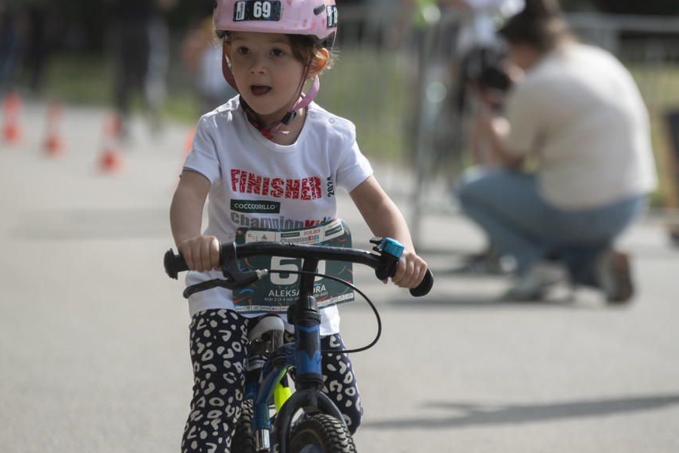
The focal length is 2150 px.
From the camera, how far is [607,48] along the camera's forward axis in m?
18.6

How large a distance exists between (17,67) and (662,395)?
53172mm

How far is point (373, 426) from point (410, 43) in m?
8.79

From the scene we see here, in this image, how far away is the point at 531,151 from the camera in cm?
1408

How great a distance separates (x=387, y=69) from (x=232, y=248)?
518 inches

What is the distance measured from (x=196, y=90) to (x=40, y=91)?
6.88m

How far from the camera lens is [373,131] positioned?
1869cm

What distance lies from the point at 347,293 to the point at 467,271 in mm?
9568

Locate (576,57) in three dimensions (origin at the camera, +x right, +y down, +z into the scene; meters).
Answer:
(1.52, -1.09, 13.80)

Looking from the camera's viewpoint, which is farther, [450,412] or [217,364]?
[450,412]

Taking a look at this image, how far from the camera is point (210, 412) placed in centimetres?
572

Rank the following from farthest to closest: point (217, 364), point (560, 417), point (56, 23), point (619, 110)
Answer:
point (56, 23), point (619, 110), point (560, 417), point (217, 364)

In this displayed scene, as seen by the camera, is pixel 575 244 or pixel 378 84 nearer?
pixel 575 244

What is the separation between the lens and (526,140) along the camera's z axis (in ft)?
45.4

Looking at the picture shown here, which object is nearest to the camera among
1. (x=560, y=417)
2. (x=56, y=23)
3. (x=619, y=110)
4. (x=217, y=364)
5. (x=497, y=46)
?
(x=217, y=364)

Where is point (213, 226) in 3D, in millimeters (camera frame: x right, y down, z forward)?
(-356, 1, 6085)

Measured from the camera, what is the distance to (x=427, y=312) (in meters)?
13.0

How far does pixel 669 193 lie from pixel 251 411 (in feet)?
45.0

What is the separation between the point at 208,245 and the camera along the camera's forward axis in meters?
4.97

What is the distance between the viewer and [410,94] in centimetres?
1744

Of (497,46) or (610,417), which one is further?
(497,46)

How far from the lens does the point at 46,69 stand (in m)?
64.3

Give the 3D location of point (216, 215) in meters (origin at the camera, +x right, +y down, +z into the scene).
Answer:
(-0.35, -0.03, 6.07)
